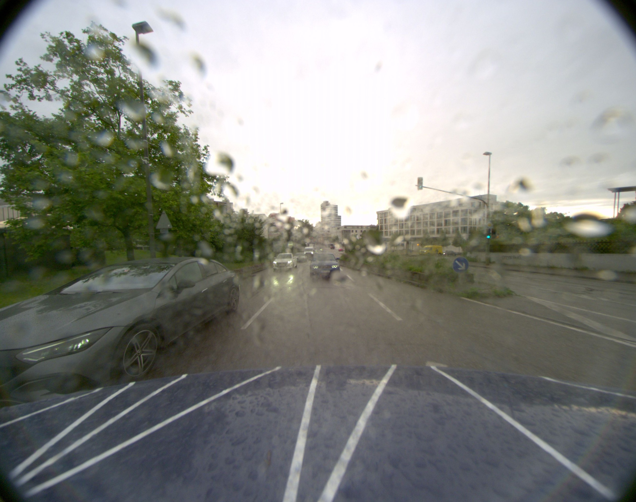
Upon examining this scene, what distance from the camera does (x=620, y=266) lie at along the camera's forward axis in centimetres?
1132

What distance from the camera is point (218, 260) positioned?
17983 mm

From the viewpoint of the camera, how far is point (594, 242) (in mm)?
12481

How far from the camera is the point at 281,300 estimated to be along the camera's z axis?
25.3 feet

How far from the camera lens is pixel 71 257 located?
21334 millimetres

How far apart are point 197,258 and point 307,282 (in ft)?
44.4

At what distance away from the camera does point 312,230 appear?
200ft

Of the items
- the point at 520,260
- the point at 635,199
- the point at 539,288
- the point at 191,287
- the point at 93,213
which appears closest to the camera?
the point at 191,287

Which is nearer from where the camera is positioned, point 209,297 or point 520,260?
point 209,297

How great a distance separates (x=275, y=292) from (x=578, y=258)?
1769 cm

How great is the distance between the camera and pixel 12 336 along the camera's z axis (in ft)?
7.65

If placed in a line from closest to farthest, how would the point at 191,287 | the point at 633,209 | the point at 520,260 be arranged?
the point at 191,287
the point at 520,260
the point at 633,209

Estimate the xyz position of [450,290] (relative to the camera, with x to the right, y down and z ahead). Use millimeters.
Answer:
(4589, 1287, 7823)

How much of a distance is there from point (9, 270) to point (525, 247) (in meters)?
38.5

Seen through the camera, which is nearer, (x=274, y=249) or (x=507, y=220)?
(x=274, y=249)

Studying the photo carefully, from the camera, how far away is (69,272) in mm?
18571

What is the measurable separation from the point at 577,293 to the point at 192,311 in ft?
39.1

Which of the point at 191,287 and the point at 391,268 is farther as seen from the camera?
the point at 391,268

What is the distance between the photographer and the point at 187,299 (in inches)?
149

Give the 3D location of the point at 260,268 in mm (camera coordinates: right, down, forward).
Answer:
(-5170, 1344, 19655)

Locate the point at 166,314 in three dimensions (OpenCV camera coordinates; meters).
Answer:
(-2.27, 0.90, 3.33)

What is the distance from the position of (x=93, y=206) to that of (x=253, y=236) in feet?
43.4

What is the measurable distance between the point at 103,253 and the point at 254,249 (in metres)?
17.0
